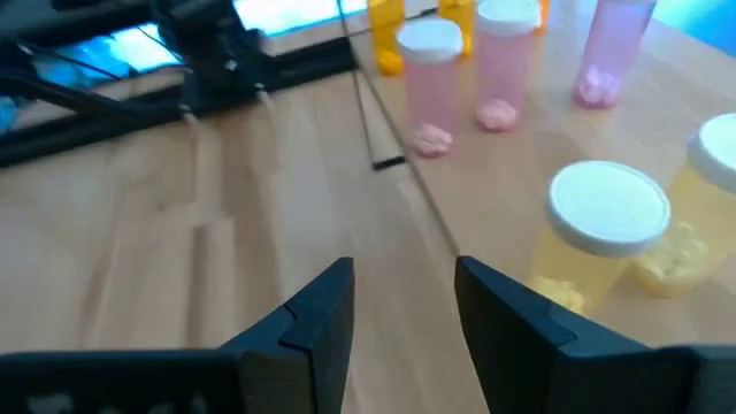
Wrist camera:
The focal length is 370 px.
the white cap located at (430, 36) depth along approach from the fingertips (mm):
74
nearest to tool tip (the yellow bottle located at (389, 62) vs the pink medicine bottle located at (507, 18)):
pink medicine bottle
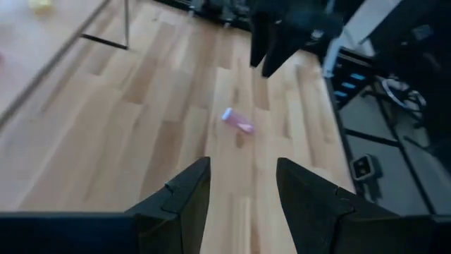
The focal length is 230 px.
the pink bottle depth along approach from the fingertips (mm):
358
